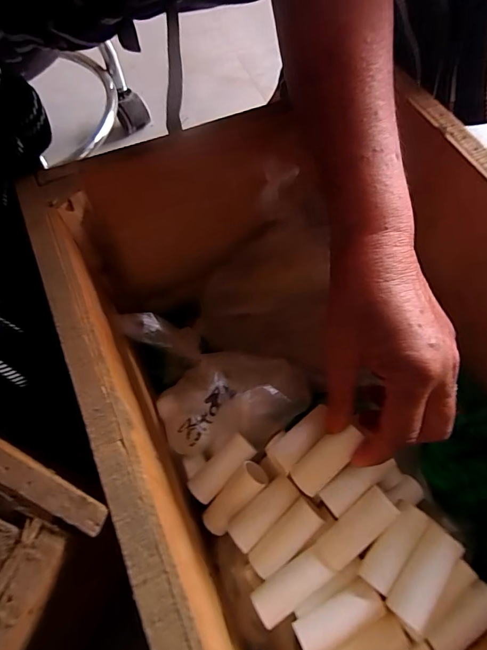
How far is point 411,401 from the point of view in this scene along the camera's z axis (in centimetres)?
20.7

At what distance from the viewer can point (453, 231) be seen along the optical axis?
0.298 meters

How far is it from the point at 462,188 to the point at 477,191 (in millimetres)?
12

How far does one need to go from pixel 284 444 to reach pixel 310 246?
0.178 metres

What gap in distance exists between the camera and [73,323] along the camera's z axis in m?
0.218

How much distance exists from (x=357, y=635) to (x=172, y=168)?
36.0cm

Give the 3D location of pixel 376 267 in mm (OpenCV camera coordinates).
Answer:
(74, -32, 214)

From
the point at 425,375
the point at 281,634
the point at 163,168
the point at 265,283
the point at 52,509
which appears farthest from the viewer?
the point at 265,283

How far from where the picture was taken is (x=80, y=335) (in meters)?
0.215

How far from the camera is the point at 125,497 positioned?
0.589 ft

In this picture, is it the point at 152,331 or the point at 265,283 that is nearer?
the point at 152,331

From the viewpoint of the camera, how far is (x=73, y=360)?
0.687ft

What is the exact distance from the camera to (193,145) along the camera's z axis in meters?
0.312

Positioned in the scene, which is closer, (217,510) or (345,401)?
(345,401)

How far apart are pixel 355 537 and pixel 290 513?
4.5cm

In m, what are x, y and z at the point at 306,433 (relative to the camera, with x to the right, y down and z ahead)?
(0.047, 0.081, 0.291)

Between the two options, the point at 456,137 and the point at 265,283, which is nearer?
the point at 456,137

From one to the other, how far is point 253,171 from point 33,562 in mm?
288

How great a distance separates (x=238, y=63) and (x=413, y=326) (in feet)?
2.463

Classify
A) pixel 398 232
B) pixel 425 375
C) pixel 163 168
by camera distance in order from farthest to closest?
pixel 163 168, pixel 398 232, pixel 425 375

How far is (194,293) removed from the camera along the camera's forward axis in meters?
0.417

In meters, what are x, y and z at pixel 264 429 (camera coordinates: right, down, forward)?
(0.016, 0.083, 0.309)

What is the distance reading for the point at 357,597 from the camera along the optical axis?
0.243m
